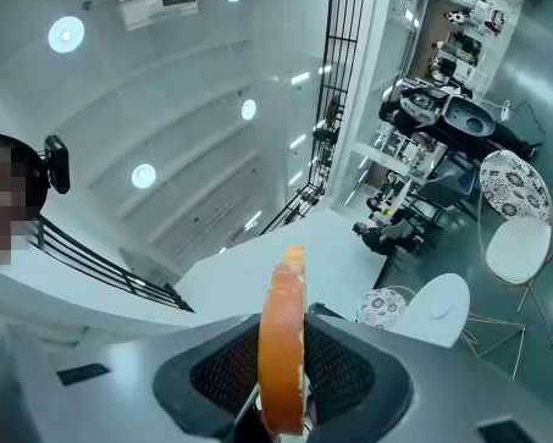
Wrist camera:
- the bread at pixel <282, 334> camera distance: 0.3 feet
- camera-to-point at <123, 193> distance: 12.3 feet
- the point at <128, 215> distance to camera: 13.4 feet
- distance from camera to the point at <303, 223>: 14.7 feet
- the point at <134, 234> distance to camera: 14.3 feet
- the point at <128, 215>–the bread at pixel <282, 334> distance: 18.3 feet
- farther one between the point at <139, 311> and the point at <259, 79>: the point at <259, 79>
